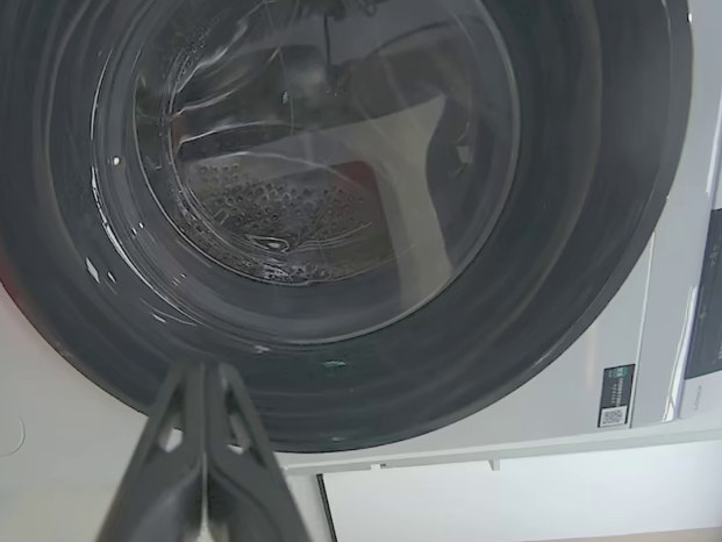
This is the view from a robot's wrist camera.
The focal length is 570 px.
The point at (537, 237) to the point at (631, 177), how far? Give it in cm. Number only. 6.1
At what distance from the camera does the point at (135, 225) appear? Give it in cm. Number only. 41.1
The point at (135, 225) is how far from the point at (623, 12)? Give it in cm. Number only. 32.6
